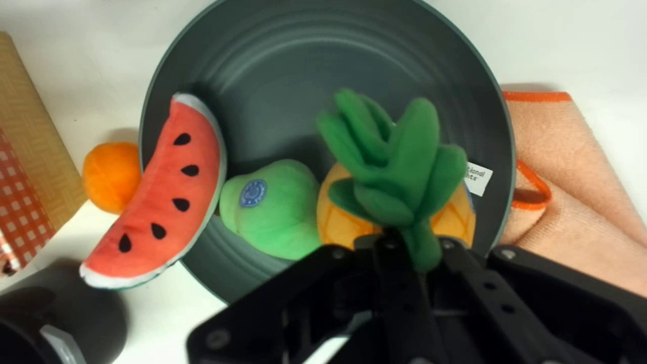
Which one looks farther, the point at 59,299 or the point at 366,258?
the point at 59,299

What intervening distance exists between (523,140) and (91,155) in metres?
0.30

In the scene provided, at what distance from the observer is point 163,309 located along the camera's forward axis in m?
0.35

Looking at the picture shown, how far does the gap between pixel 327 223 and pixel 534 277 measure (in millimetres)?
88

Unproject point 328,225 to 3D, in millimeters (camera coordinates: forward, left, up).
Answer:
(172, -2, -20)

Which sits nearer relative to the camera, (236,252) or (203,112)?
(203,112)

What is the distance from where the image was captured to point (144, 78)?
276 mm

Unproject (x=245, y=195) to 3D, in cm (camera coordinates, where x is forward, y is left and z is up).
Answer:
(23.4, 5.0, -0.8)

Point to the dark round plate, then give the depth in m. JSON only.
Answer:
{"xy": [303, 91], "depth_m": 0.254}

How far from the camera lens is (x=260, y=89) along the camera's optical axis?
257 mm

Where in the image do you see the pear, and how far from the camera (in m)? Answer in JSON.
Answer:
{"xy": [272, 212], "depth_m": 0.225}

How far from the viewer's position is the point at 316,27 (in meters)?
0.23

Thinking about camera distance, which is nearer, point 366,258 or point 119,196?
point 366,258

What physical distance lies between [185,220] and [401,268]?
175 mm

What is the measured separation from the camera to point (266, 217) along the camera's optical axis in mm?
227

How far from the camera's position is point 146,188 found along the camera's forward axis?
0.24m

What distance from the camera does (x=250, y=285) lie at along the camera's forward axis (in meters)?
0.30

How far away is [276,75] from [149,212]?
0.12 metres

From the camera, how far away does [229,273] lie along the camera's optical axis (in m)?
0.30

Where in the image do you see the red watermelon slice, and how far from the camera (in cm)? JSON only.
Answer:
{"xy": [167, 196], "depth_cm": 23.6}
